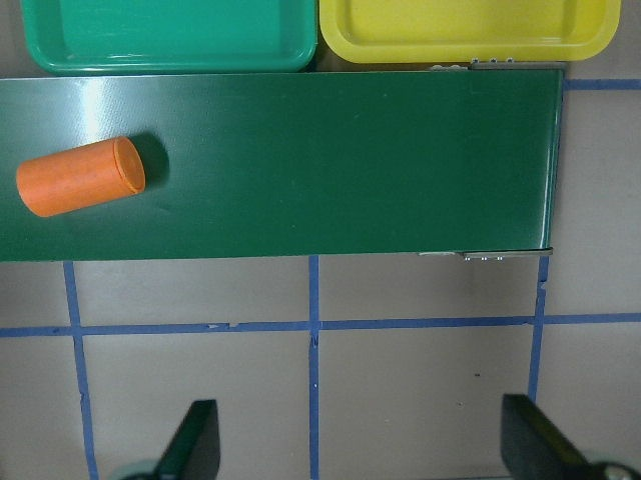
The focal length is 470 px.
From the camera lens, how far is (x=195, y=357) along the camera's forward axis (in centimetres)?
49.4

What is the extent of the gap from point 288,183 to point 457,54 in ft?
0.62

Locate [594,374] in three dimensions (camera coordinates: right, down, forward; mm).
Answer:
(301, 149, 513)

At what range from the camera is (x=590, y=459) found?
53.6 cm

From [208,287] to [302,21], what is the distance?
270 millimetres

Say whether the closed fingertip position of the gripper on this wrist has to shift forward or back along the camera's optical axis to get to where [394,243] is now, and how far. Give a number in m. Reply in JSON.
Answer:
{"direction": "forward", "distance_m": 0.238}

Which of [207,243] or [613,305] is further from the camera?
[613,305]

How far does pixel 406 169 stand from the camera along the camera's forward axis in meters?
0.39

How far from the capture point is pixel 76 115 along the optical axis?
0.38m

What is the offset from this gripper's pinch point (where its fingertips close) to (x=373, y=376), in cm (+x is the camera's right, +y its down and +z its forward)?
(4.3, 9.0, 34.4)

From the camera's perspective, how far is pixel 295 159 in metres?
0.39

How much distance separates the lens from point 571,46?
0.41 meters

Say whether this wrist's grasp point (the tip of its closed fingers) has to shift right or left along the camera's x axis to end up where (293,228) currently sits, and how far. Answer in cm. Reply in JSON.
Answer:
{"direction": "left", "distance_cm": 3.6}

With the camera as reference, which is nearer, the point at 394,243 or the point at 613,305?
the point at 394,243

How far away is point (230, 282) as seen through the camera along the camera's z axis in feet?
1.57

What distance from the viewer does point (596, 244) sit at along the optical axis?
482 millimetres

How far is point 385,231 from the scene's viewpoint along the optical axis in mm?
396

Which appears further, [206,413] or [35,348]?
[35,348]

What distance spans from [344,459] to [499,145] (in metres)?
0.38

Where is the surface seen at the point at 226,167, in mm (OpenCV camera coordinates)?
(-79, -60, 386)

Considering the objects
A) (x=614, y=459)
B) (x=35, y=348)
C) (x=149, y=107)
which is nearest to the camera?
(x=149, y=107)

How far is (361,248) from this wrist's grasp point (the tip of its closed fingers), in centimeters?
24.4

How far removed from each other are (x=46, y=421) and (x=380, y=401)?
1.196 ft

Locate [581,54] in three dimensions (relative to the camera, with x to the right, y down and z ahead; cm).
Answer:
(23.0, -16.5, 41.2)

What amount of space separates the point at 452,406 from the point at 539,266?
0.18 metres

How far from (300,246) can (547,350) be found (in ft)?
1.00

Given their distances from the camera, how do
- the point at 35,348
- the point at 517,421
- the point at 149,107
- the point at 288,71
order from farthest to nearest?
the point at 35,348
the point at 288,71
the point at 149,107
the point at 517,421
